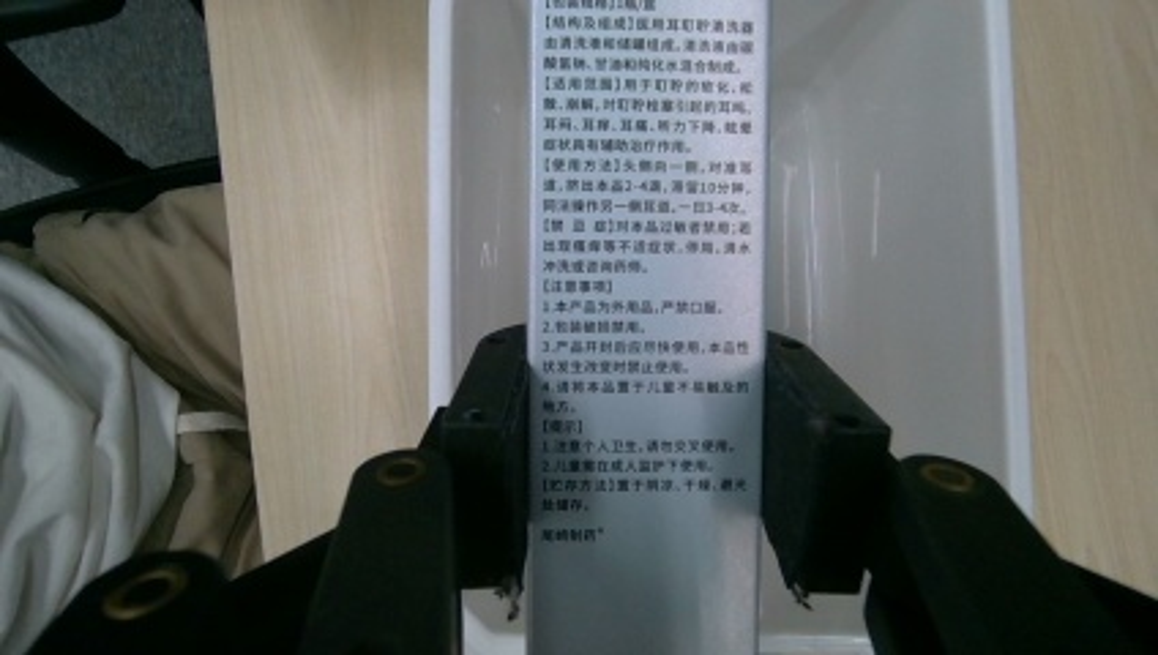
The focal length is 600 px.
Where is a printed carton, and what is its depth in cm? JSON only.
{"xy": [643, 206], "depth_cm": 9.3}
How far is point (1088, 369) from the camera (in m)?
0.31
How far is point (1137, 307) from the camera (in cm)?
30.8
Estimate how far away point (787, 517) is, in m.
0.08
